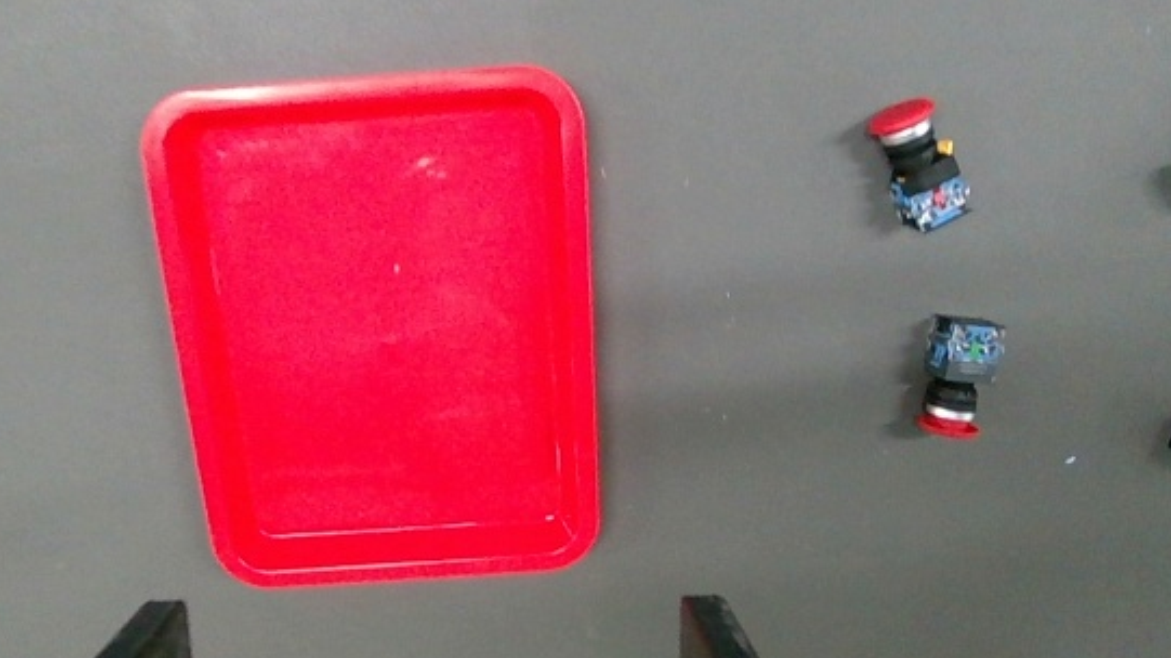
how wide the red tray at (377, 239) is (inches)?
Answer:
10 inches
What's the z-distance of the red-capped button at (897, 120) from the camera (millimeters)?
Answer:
503 millimeters
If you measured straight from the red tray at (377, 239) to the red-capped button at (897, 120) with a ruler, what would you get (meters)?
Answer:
0.33 meters
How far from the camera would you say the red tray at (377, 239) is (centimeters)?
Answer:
54 centimeters
